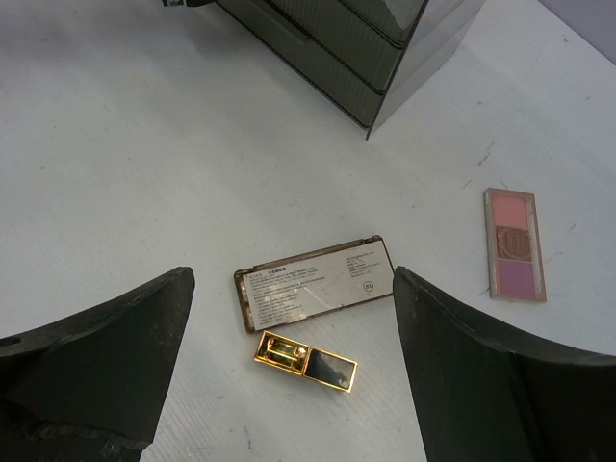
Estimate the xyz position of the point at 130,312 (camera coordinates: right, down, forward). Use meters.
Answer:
(-0.047, 0.020, 0.099)

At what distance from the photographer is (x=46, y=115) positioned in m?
0.341

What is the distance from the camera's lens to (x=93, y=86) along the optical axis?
35.6 cm

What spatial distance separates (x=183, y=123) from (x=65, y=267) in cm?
16.1

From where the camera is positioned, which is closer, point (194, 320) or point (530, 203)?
point (194, 320)

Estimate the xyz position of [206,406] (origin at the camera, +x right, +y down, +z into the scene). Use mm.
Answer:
(-75, 125, 276)

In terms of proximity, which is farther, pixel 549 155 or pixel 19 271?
pixel 549 155

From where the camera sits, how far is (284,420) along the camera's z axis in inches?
10.96

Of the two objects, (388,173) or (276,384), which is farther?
(388,173)

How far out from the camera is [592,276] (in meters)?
0.343

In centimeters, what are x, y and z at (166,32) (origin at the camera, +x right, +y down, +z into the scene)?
(-14.6, -21.1, 38.6)

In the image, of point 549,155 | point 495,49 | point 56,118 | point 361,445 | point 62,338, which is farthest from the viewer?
point 495,49

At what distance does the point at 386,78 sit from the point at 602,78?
30.5 cm

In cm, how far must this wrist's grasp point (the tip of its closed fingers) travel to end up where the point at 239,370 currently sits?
16.8

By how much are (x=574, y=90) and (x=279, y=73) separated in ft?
1.072

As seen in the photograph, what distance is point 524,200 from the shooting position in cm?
35.4

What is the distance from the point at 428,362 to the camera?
0.356ft

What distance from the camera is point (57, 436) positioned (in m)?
0.072

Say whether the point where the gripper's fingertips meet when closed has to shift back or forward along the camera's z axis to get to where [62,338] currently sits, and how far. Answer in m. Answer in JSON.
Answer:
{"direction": "back", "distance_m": 0.071}

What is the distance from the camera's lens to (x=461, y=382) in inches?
3.37

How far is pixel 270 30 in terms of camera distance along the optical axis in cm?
35.7

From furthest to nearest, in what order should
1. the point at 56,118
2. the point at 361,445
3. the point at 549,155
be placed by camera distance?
the point at 549,155, the point at 56,118, the point at 361,445

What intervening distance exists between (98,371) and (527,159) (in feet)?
1.359

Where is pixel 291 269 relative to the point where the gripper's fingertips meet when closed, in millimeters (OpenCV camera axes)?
(-8, 10, 156)

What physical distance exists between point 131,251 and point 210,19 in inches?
10.29

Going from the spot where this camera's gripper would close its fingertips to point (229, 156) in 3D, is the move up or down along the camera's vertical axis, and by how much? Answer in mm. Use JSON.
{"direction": "up", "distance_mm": 90}

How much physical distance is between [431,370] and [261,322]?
7.80 inches
